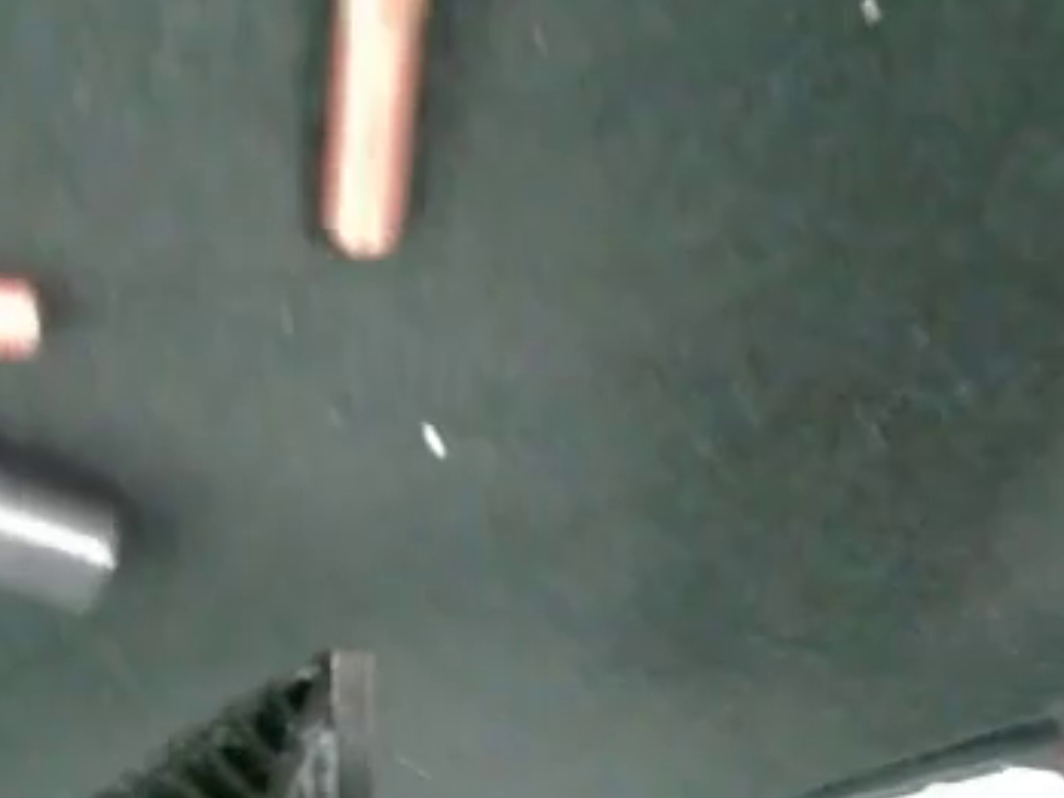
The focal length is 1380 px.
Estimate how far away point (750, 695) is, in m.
0.228
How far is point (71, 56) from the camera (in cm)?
15.8
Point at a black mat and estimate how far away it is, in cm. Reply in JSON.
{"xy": [817, 249], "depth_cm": 18.0}
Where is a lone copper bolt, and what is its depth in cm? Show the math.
Location: (380, 4)
Edge pixels: (333, 19), (422, 25)
Span in pixels = sqrt((422 - 333)**2 + (25 - 19)**2) = 89 px
Real span ~ 1.0 cm
Distance from the camera = focal length * real span / span in pixels = 1380 * 1.0 / 89 = 15.5 cm
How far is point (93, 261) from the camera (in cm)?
17.3
